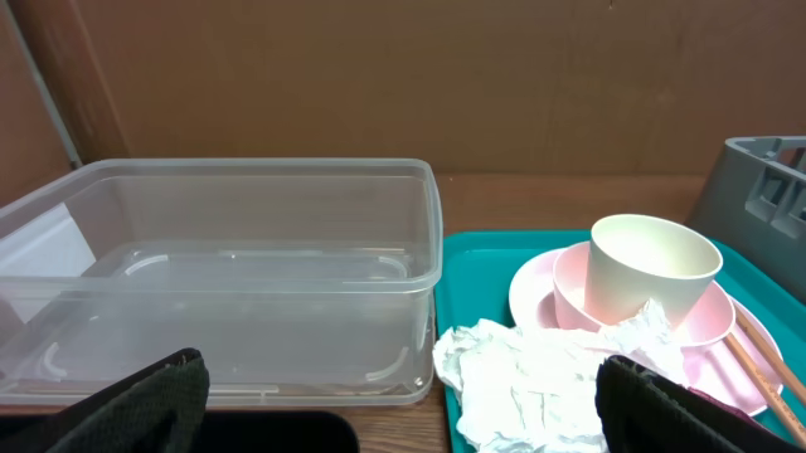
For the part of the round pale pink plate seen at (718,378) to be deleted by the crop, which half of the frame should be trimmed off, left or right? right
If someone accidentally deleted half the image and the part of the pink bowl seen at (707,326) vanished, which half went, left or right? right
